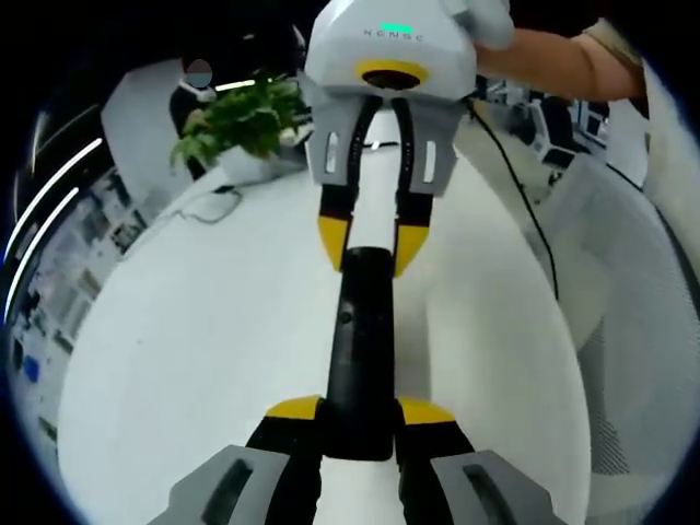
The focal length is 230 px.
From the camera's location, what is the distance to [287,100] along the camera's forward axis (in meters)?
0.426

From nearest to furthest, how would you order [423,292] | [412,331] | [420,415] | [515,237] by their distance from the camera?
[420,415], [412,331], [423,292], [515,237]

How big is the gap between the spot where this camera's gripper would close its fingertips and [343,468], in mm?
95

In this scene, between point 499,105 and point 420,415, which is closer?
point 420,415

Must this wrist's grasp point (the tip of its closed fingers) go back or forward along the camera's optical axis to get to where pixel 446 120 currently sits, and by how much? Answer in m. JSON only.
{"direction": "back", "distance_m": 0.020}

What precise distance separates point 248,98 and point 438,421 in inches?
25.92

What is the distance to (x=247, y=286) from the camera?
289 mm

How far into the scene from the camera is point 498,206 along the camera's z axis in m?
0.329

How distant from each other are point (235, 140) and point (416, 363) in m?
0.596

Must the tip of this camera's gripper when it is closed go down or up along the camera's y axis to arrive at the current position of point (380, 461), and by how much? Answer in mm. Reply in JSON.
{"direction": "down", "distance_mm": 38}

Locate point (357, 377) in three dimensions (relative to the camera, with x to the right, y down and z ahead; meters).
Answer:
(-0.002, 0.050, 0.114)

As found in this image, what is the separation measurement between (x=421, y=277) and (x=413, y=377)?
0.376 ft

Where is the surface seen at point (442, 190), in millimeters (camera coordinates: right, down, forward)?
(51, -58, 132)

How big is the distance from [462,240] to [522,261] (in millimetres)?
87

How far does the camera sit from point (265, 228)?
0.382m

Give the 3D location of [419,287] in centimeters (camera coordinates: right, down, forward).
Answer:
(6.2, 0.5, 24.4)

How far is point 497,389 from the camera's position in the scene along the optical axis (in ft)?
0.515

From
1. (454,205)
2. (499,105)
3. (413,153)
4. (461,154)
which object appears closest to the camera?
(413,153)

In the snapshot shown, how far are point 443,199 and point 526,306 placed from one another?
23.2 cm

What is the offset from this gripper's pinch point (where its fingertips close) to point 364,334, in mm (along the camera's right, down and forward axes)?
(4, -21, 6)

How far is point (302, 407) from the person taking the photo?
0.087m

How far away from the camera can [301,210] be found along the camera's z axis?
0.401 m

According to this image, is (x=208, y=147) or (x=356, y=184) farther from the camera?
(x=208, y=147)

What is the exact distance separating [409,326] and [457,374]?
0.214 ft

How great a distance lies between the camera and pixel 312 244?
1.064ft

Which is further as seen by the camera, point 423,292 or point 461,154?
point 461,154

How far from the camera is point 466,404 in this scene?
0.512 feet
